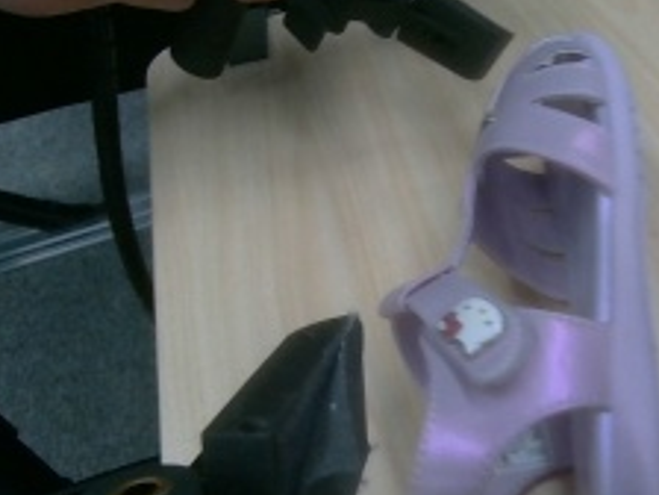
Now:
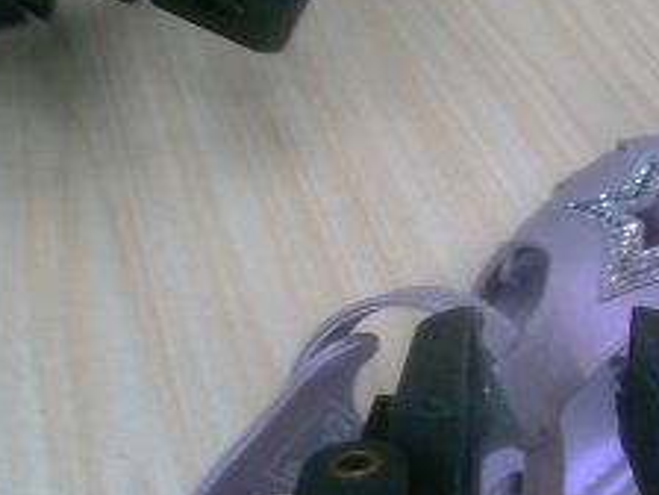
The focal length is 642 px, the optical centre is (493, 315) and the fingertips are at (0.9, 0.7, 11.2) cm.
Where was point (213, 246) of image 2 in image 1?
[416, 226]
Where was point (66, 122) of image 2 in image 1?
[299, 130]
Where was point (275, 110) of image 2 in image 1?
[463, 126]
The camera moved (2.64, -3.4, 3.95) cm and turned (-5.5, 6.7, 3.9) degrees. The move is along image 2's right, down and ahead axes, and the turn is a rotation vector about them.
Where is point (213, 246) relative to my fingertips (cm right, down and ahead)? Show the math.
Same point in image 1: (416, 226)
Lens distortion: small
Without the rotation = (416, 226) rotated by (5.5, -6.7, -3.9) degrees = (328, 168)
Shift in x = 328 - 213 = 115 px
Pixels from centre = 328 - 493 = -165 px
Depth = (focal length * move right - pixels from centre * move ahead) / shift = (642 * 2.64 - (-165) * 3.95) / 115 = (1694.88 - (-651.75)) / 115 = 2346.63 / 115 = 20.4 cm
Right of the camera = (x - centre x) * depth / focal length = (213 - 493) * 20.4 / 642 = -8.9 cm
Down from the camera = (y - centre y) * depth / focal length = (246 - 315) * 20.4 / 642 = -2.2 cm
From the fingertips = (right, down, depth) - fingertips = (-8.9, -2.2, 20.4) - (0.9, 0.7, 11.2) = (-9.8, -2.9, 9.2) cm
Between the fingers? no
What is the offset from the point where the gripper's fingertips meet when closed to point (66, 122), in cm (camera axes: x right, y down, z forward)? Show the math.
Same point in image 1: (299, 130)
Lens distortion: small
Without the rotation = (299, 130) rotated by (5.5, -6.7, -3.9) degrees = (190, 68)
Shift in x = 190 - 66 = 124 px
Pixels from centre = 190 - 493 = -303 px
Depth = (focal length * move right - pixels from centre * move ahead) / shift = (642 * 2.64 - (-303) * 3.95) / 124 = (1694.88 - (-1196.85)) / 124 = 2891.73 / 124 = 23.3 cm
Right of the camera ~ -15.7 cm
Down from the camera ~ -7.1 cm
From the fingertips = (right, down, depth) - fingertips = (-15.7, -7.1, 23.3) - (0.9, 0.7, 11.2) = (-16.6, -7.8, 12.1) cm
Between the fingers? no
